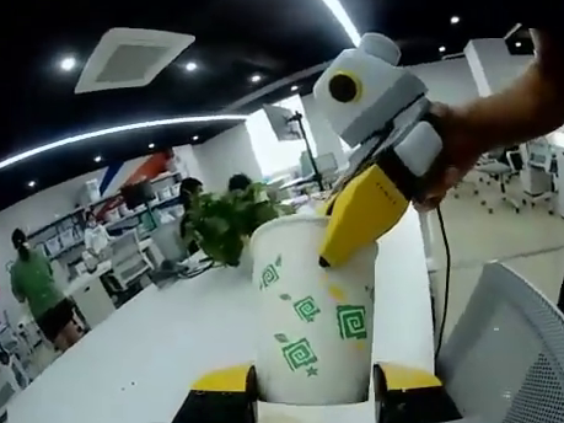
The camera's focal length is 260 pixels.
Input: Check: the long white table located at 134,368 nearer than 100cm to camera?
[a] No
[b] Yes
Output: b
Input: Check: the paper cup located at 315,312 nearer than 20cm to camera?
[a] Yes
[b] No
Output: a
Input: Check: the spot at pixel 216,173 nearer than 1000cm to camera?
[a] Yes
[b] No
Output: a
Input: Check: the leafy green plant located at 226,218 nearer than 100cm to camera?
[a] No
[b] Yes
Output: b
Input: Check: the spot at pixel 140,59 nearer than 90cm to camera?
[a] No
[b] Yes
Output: a
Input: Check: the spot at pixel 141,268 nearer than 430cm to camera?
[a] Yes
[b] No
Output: a
